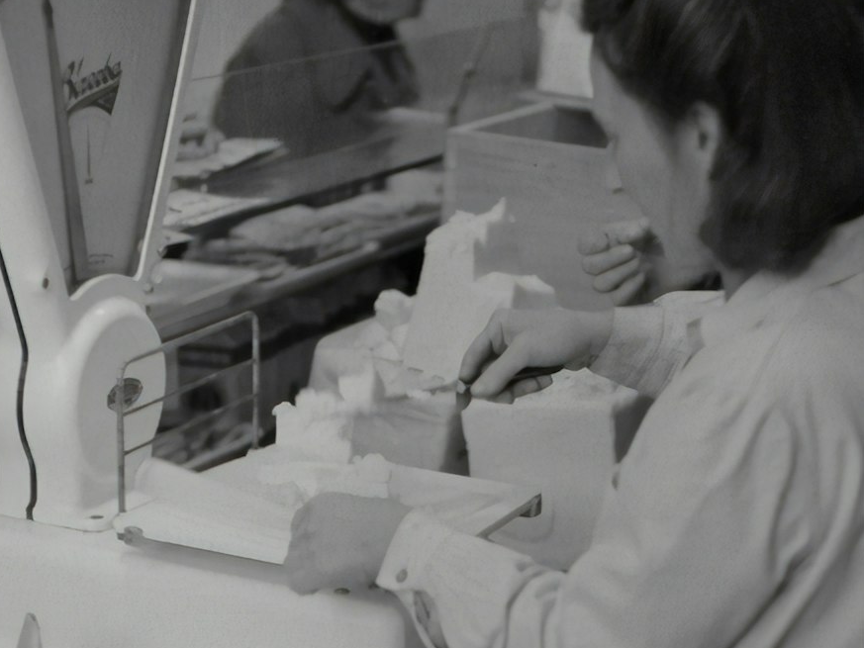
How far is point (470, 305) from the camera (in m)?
1.770
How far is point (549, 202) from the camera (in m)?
2.014
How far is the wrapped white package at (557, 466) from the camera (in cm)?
163.0
